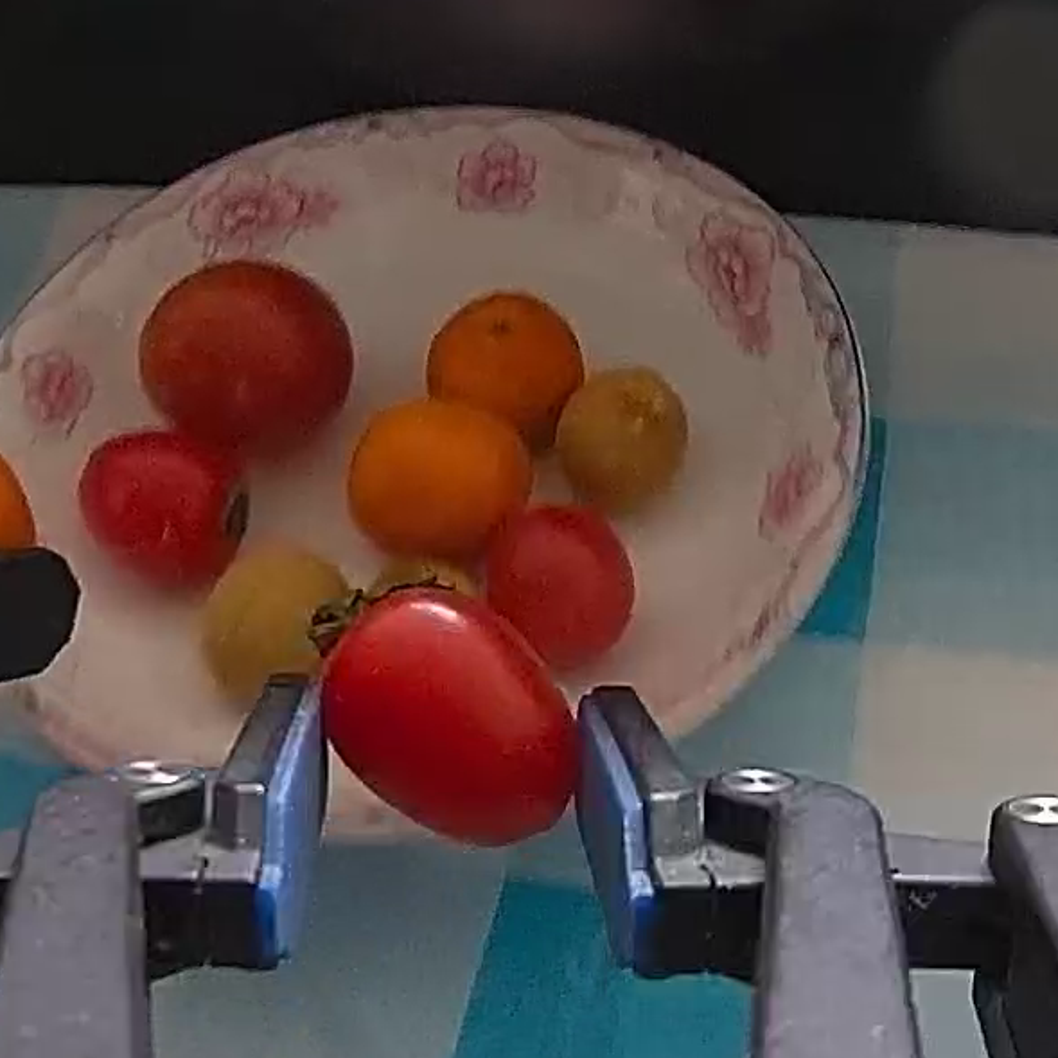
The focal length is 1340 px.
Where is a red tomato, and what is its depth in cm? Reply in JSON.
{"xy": [449, 717], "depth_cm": 13.6}
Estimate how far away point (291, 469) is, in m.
0.28
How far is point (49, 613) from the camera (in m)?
0.18
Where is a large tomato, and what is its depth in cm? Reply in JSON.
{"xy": [239, 352], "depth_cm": 26.2}
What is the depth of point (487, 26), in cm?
29.3
